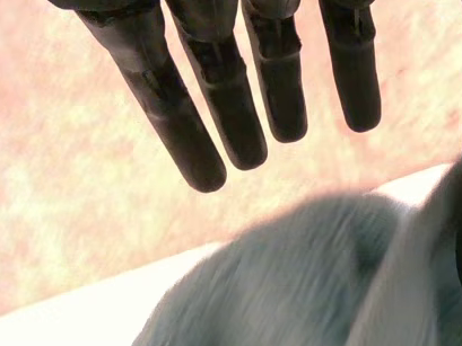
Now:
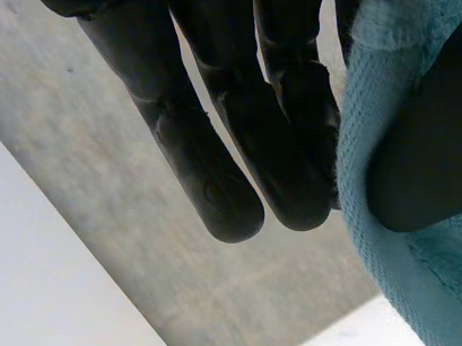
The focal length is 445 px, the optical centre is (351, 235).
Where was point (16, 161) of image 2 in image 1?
out of view
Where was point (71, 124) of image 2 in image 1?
out of view
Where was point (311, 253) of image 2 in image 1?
[113, 200]
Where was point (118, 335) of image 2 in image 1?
out of view
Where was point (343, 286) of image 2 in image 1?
[140, 241]
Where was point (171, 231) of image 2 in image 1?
out of view
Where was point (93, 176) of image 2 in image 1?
out of view
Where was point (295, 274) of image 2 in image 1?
[90, 217]
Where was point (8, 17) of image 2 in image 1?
out of view
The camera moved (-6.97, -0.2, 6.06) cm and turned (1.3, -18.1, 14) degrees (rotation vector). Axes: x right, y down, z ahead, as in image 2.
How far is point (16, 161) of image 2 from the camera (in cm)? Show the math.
Same point in image 1: out of view, so can't triangulate
Depth ≈ 54.6 cm
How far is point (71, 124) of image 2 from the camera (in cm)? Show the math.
Same point in image 1: out of view, so can't triangulate
Depth ≈ 56.1 cm
